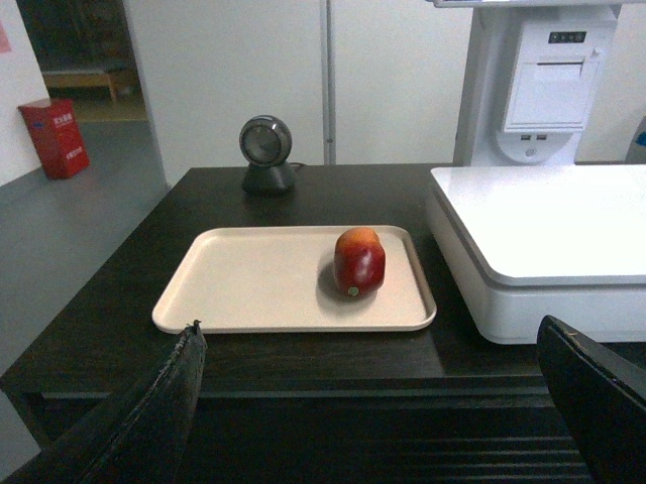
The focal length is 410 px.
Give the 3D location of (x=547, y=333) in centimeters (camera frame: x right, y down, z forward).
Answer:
(5.1, 1.9, 9.6)

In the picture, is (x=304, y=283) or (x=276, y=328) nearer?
(x=276, y=328)

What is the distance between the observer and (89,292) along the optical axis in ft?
1.59

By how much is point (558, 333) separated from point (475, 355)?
31.6 cm

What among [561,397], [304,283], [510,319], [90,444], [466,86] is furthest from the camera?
[466,86]

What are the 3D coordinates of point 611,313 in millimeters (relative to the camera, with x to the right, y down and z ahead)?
(245, 54, 356)

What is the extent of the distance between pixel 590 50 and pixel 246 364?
1.939ft

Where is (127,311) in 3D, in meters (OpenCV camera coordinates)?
(-0.231, 0.067, 0.455)

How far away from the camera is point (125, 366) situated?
1.262 ft

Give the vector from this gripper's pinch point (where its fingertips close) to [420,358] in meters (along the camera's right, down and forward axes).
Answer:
(0.074, 0.079, 0.284)

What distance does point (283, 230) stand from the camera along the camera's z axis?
1.962 feet

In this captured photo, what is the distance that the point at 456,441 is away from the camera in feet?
1.27

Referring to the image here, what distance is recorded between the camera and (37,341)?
41.6cm

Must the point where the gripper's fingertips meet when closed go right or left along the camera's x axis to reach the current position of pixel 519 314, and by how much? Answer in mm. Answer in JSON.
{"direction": "right", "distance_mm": 155}

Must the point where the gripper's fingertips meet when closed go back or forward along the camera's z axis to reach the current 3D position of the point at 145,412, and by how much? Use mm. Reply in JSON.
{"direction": "back", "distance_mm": 26}

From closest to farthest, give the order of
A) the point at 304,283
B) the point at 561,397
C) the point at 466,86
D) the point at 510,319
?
the point at 561,397 < the point at 510,319 < the point at 304,283 < the point at 466,86

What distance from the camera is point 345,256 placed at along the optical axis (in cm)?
44.6

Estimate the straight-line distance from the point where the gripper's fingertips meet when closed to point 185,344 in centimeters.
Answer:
4.3

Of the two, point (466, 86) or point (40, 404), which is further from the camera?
point (466, 86)

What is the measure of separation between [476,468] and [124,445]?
1.396ft

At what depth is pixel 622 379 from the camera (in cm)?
7.5

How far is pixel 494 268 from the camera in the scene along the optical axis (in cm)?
35.3

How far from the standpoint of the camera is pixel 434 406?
0.37 metres

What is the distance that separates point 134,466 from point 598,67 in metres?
0.69

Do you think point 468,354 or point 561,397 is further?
point 468,354

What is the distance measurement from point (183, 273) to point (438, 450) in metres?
0.35

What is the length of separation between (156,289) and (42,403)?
15.8cm
